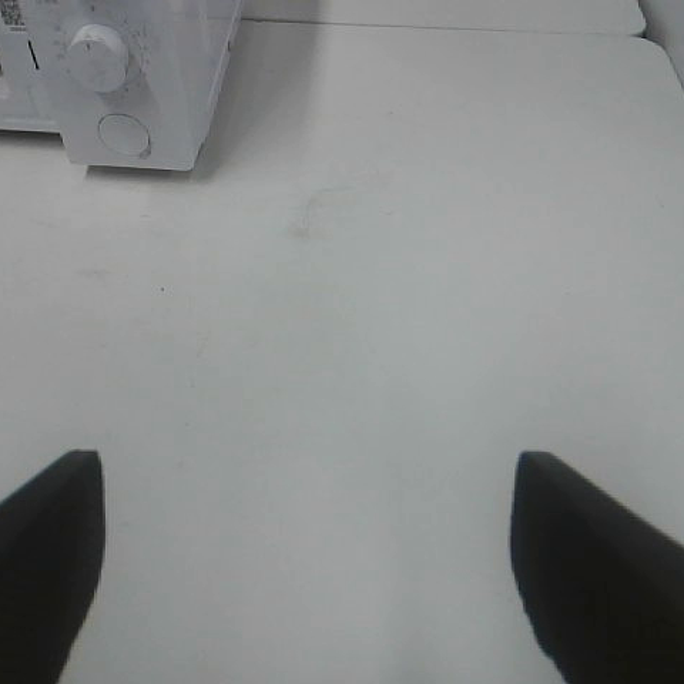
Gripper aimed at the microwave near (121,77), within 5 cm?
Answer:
no
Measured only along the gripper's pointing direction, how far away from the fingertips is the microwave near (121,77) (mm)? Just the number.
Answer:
367
